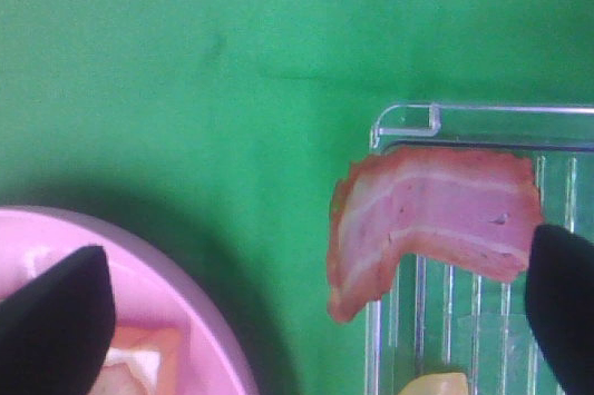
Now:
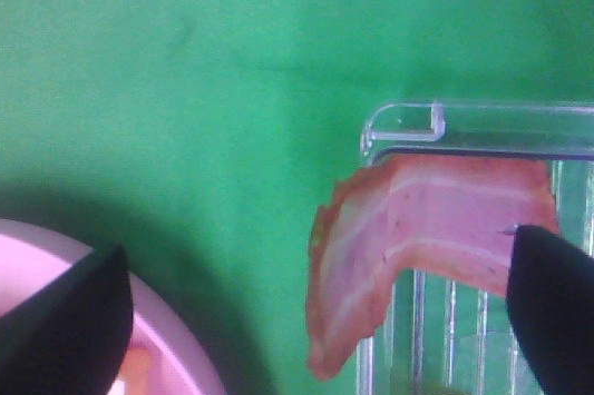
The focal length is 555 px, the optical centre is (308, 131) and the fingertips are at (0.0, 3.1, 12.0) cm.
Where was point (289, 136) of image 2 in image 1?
[308, 136]
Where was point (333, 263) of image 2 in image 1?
[349, 229]
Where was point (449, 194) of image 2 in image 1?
[447, 186]
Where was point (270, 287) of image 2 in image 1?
[289, 272]
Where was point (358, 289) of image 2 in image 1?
[368, 257]
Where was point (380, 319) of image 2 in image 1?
[386, 288]
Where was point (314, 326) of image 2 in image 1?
[333, 277]
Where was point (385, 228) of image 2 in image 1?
[390, 212]
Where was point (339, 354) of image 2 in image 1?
[353, 304]
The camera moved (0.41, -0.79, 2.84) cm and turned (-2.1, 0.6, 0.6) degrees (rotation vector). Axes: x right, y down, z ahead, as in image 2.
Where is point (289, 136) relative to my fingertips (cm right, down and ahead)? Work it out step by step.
Same point in image 1: (308, 136)
Lens distortion: small
Without the rotation = (308, 136) rotated by (2.1, -0.6, -0.6) degrees = (302, 116)
Parallax in y = 116 − 136 = -20 px
Pixels from centre = 116 − 131 = -15 px
Depth = (focal length × move down − pixels from centre × move ahead) ÷ parallax = (555 × (-0.79) − (-15) × 2.84) ÷ (-20) = (-438.45 − (-42.6)) ÷ (-20) = -395.85 ÷ (-20) = 19.8 cm
Right of the camera = (x − centre x) × depth ÷ focal length = (289 − 308) × 19.8 ÷ 555 = -0.7 cm
Down from the camera = (y − centre y) × depth ÷ focal length = (136 − 131) × 19.8 ÷ 555 = 0.2 cm
From the fingertips = (right, down, depth) − fingertips = (-0.7, 0.2, 19.8) − (0.0, 3.1, 12.0) = (-0.7, -2.9, 7.8) cm
Between the fingers? no
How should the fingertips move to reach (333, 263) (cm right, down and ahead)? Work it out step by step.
Same point in image 1: (349, 229)
Lens distortion: small
Without the rotation = (349, 229) rotated by (2.1, -0.6, -0.6) degrees = (344, 208)
Parallax in y = 208 − 263 = -55 px
Pixels from centre = 208 − 131 = 77 px
Depth = (focal length × move down − pixels from centre × move ahead) ÷ parallax = (555 × (-0.79) − 77 × 2.84) ÷ (-55) = (-438.45 − 218.68) ÷ (-55) = -657.13 ÷ (-55) = 11.9 cm
Right of the camera = (x − centre x) × depth ÷ focal length = (333 − 308) × 11.9 ÷ 555 = 0.5 cm
Down from the camera = (y − centre y) × depth ÷ focal length = (263 − 131) × 11.9 ÷ 555 = 2.8 cm
From the fingertips = (right, down, depth) − fingertips = (0.5, 2.8, 11.9) − (0.0, 3.1, 12.0) = (0.5, -0.3, -0.1) cm
Between the fingers? yes
